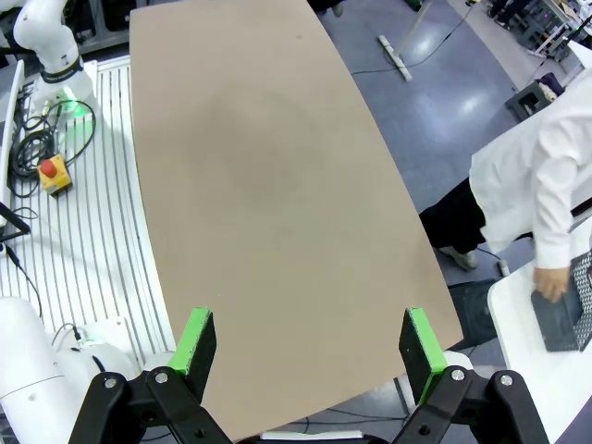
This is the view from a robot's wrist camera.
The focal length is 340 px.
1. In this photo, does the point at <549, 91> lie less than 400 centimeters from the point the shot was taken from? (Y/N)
Y.
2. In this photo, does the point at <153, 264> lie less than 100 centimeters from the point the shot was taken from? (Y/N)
Y.
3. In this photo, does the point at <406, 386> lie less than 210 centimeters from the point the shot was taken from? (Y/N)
Y.
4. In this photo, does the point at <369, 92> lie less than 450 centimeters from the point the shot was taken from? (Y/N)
Y.
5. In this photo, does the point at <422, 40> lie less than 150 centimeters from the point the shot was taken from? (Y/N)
N.
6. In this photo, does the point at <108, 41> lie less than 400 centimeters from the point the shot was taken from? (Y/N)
Y.
